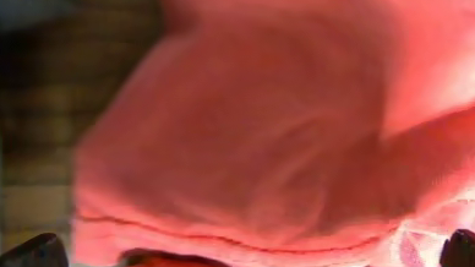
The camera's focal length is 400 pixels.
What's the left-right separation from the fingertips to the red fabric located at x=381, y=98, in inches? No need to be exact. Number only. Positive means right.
2

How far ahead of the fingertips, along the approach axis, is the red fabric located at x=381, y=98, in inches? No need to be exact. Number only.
2

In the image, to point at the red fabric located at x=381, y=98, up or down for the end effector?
up

